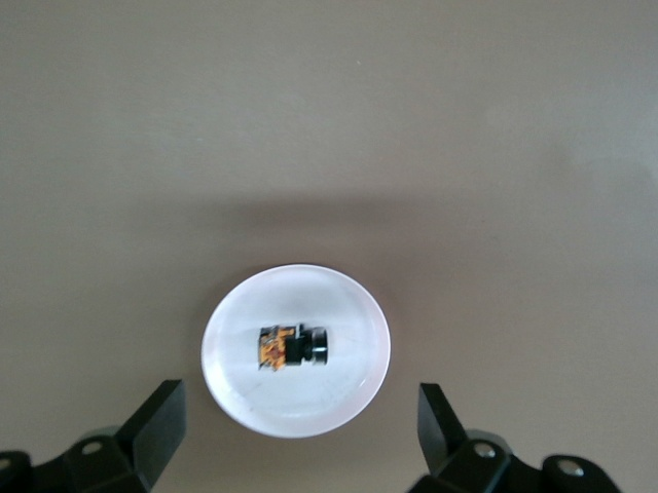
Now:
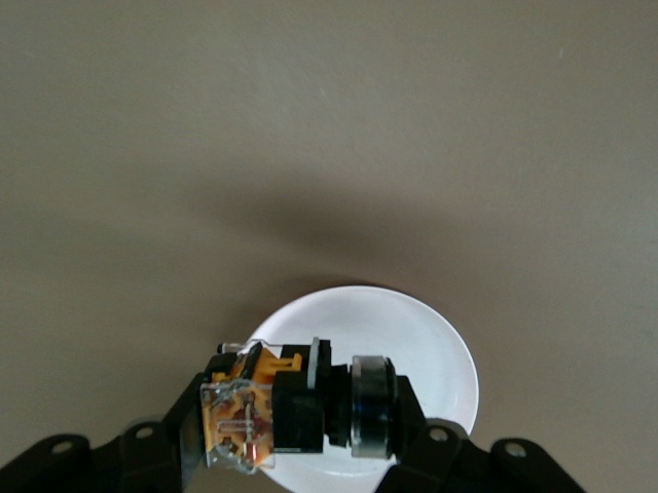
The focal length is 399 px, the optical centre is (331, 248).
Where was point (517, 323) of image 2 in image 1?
[400, 258]
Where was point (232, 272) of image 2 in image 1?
[181, 287]
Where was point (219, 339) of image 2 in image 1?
[188, 340]
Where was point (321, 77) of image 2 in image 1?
[196, 129]
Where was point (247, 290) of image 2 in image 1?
[195, 297]
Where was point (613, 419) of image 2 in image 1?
[495, 305]
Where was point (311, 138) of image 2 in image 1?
[203, 174]
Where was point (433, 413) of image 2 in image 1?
[364, 343]
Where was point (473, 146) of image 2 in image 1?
[321, 144]
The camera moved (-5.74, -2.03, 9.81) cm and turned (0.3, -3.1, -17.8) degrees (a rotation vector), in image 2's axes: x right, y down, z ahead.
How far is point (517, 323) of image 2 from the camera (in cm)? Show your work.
In image 1: (400, 258)
Lens distortion: small
With the camera's turn undone = (400, 258) rotated by (-0.3, 3.1, 17.8) degrees = (415, 284)
Disparity in x = 415 - 517 = -102 px
Pixels from centre = 415 - 331 = 84 px
Depth = (focal length * move right - pixels from centre * move ahead) / disparity = (399 * (-5.74) - 84 * 9.81) / (-102) = (-2290.26 - 824.04) / (-102) = -3114.3 / (-102) = 30.5 cm
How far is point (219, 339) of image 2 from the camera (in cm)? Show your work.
In image 1: (188, 340)
Lens distortion: small
With the camera's turn undone = (188, 340) rotated by (-0.3, 3.1, 17.8) degrees = (190, 296)
Disparity in y = 296 - 339 = -43 px
Pixels from centre = 296 - 248 = 48 px
Depth = (focal length * move down - pixels from centre * move ahead) / disparity = (399 * (-2.03) - 48 * 9.81) / (-43) = (-809.97 - 470.88) / (-43) = -1280.85 / (-43) = 29.8 cm
